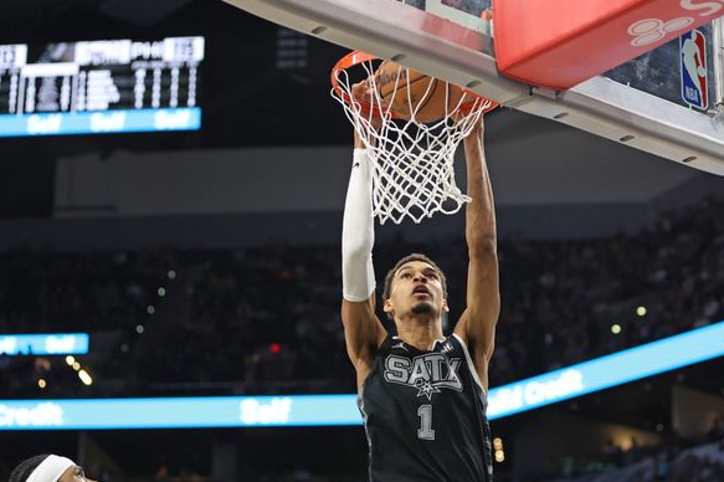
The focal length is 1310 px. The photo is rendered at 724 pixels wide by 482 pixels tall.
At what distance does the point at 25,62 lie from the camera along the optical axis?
13845 millimetres

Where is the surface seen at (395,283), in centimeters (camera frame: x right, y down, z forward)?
(11, 14, 436)

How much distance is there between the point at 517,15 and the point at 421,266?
0.89m

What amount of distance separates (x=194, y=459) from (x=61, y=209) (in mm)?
4662

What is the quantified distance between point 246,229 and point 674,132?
55.7ft

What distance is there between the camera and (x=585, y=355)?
16777 mm

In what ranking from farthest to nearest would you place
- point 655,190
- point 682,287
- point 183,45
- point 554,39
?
point 655,190
point 682,287
point 183,45
point 554,39

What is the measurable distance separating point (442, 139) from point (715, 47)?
101cm

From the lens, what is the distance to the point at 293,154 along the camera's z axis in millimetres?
21294

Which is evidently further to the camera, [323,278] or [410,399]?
[323,278]

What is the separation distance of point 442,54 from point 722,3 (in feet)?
2.69

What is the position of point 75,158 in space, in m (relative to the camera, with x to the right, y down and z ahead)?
(-4.57, -1.31, 21.13)

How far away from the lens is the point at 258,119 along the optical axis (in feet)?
66.0

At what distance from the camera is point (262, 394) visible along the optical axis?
58.0 feet

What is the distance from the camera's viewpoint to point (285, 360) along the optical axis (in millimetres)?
18079

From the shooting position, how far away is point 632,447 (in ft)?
53.7

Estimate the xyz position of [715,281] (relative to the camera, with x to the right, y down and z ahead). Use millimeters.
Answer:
(4373, 498, 16077)

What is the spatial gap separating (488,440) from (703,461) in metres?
11.4

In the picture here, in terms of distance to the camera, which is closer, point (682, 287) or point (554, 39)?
point (554, 39)

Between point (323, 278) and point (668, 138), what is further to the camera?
point (323, 278)

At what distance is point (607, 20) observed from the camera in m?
3.83

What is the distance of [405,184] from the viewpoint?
5028 mm

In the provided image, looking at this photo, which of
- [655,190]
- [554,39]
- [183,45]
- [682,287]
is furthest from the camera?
[655,190]
